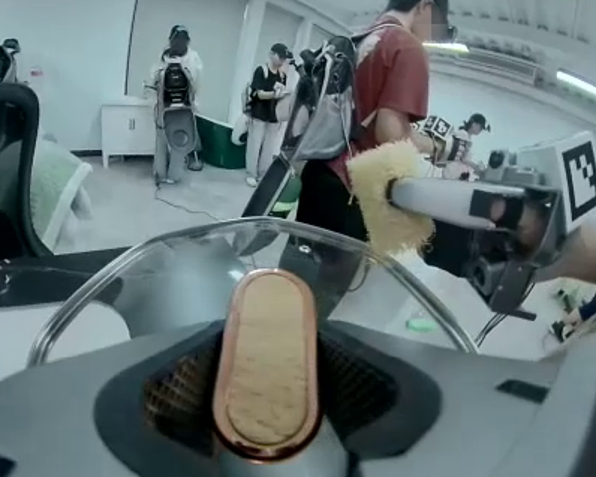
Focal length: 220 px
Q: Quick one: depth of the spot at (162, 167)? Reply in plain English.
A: It's roughly 1.95m from the lens.
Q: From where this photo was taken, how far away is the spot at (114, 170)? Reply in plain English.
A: Approximately 1.93m.
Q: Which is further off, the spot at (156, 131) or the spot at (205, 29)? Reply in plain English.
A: That would be the spot at (205, 29).
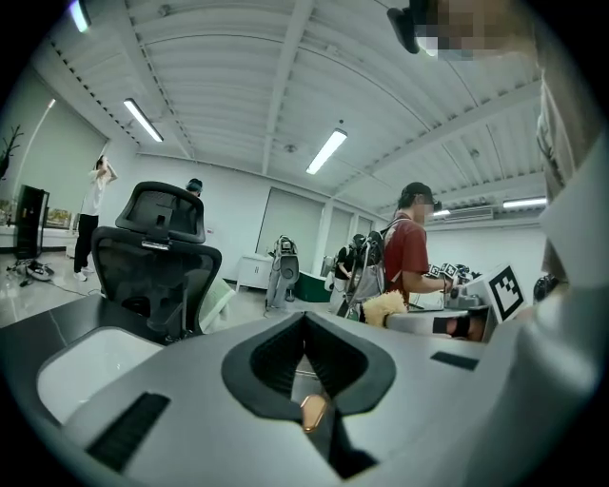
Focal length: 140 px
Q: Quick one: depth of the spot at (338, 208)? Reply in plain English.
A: It's roughly 3.97m from the lens.
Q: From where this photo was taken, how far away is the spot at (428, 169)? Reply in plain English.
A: Approximately 1.88m.
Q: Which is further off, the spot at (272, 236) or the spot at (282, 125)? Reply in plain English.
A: That would be the spot at (272, 236).
